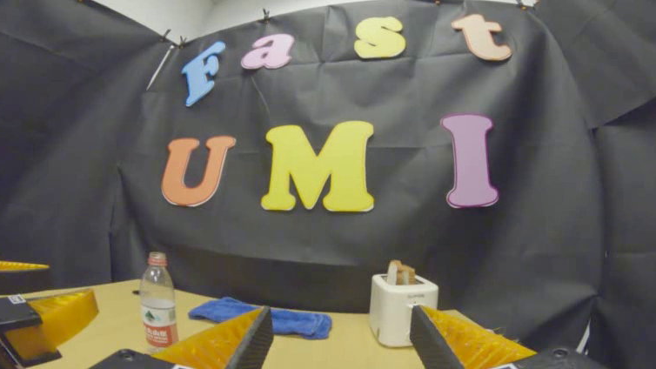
From where the camera sits, does the bottle near x=158, y=311 lie nearer than pixel x=326, y=358? Reply YES or NO.
YES
Pick the nearer of pixel x=273, y=98 and pixel x=205, y=31.
pixel x=273, y=98
camera distance: pixel x=527, y=318 less than pixel x=205, y=138? Reply YES or NO.
YES
How far does pixel x=344, y=271 lie from the point of view of this shot (centimetres)? Leave out the unit.
75.5
Not the pixel distance, the real one: how far is the bottle near x=158, y=311 from pixel x=205, y=31 (centimetres)? Leave out the unit.
282.8
How far does pixel x=338, y=200 lie from the point of view of this shot (centimetres)? Leave out the unit.
81.3
